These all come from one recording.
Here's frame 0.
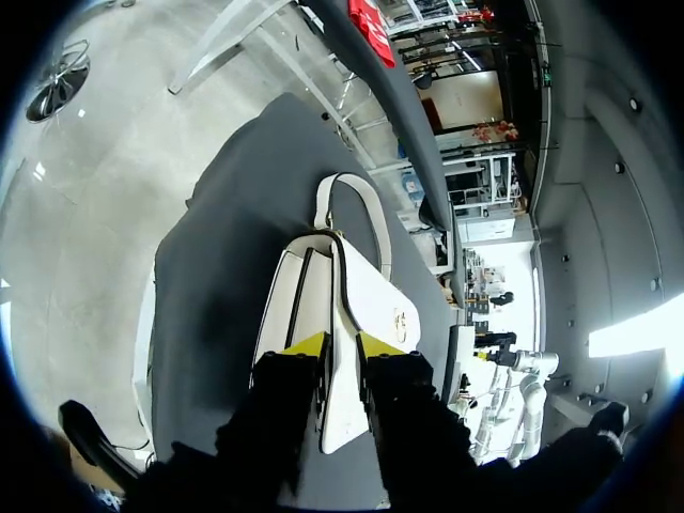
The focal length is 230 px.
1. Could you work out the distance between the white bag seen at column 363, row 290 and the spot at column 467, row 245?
5.49m.
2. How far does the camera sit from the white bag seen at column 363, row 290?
0.14m.
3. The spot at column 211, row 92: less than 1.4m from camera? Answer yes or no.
Yes.
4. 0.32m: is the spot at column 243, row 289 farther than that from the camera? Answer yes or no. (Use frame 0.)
No.
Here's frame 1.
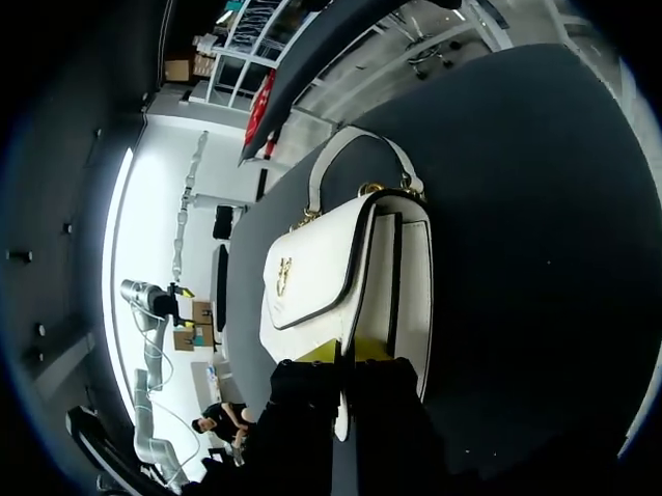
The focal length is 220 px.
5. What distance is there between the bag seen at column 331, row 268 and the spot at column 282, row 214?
0.29m.
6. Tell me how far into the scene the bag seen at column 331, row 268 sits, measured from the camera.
0.13m.
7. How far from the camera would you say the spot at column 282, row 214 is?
0.40m.
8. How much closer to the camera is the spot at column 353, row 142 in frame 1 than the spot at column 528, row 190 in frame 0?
3.46m.
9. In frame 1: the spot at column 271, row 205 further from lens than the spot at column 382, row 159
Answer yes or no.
Yes.
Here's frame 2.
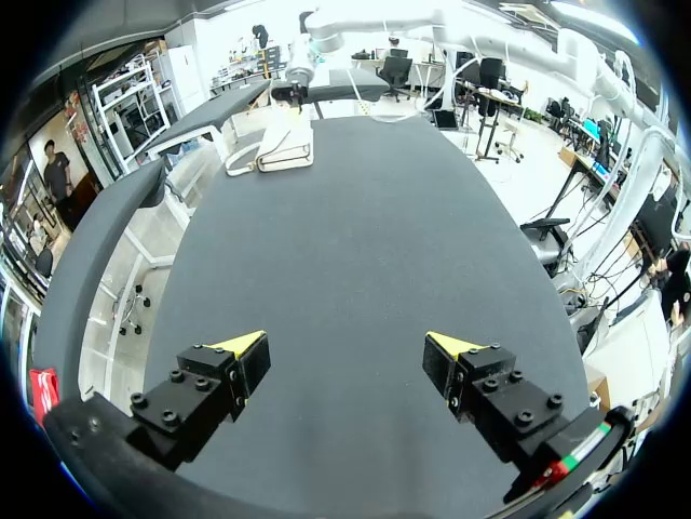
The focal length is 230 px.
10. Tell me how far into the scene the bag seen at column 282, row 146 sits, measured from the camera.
0.51m.
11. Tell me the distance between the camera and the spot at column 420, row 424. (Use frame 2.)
0.19m.
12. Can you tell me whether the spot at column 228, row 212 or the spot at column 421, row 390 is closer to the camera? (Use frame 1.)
The spot at column 421, row 390.
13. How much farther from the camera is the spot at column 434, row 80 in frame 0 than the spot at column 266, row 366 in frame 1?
3.11m.
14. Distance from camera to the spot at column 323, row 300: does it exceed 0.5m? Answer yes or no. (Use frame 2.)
No.
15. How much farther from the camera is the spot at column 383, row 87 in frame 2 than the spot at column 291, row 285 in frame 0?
1.02m.
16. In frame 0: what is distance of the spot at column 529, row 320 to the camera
3.83m.
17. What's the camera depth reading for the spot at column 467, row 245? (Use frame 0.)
4.76m.
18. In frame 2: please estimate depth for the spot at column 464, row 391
0.06m.
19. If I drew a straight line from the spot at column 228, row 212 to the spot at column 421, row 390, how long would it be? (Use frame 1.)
2.07m.
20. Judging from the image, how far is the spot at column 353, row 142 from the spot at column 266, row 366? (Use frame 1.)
0.44m.
